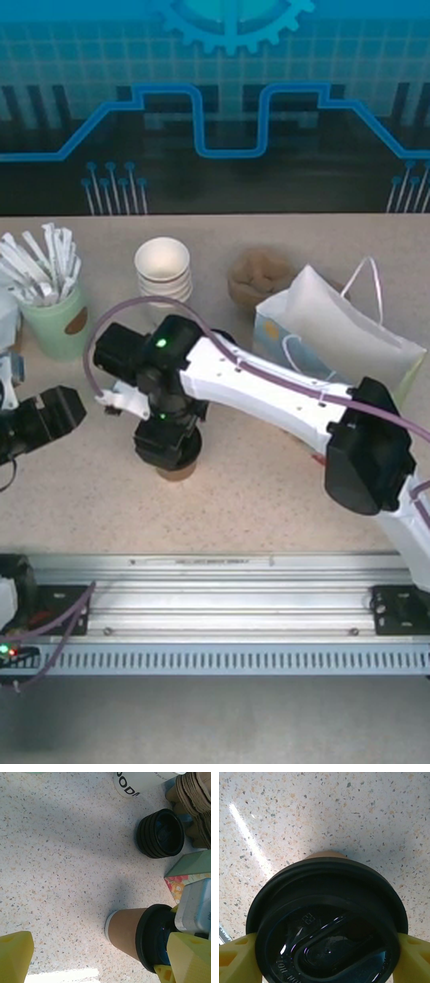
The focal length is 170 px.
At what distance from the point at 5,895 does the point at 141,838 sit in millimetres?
248

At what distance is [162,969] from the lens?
0.639 ft

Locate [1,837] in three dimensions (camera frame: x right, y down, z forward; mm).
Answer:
(-133, -51, 211)

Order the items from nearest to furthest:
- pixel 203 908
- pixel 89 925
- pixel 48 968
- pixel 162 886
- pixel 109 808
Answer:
pixel 203 908
pixel 48 968
pixel 89 925
pixel 109 808
pixel 162 886

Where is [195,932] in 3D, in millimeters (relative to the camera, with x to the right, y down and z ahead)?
(60, 36, 116)

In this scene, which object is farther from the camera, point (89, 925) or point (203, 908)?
point (89, 925)

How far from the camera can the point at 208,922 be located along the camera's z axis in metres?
0.11

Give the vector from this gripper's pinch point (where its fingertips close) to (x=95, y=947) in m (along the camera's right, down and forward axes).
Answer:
(-0.014, 0.079, 0.182)

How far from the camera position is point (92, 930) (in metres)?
0.28

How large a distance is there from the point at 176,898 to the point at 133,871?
0.459 feet

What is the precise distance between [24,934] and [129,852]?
0.926ft

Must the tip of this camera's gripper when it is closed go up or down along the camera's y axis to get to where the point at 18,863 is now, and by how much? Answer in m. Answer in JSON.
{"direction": "up", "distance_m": 0.052}

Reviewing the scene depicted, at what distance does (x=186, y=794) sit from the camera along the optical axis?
0.37 m

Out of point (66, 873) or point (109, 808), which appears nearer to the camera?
point (66, 873)

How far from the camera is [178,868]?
396 millimetres

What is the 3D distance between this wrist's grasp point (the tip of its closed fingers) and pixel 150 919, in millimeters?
137

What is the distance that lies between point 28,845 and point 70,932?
139 millimetres

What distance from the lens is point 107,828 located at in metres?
0.31

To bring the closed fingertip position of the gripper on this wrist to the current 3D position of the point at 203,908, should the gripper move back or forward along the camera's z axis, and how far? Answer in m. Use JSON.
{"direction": "forward", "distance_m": 0.024}

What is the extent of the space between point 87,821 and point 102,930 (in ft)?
0.61

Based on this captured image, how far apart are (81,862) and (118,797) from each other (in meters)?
0.16

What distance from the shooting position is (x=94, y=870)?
0.943ft

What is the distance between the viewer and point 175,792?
1.294 feet

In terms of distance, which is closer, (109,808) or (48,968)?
(48,968)

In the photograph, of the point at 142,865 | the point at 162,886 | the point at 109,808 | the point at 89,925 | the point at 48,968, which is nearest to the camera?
the point at 48,968

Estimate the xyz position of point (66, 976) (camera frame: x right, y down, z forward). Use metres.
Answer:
(-0.056, 0.143, 0.243)

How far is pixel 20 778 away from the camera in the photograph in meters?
0.23
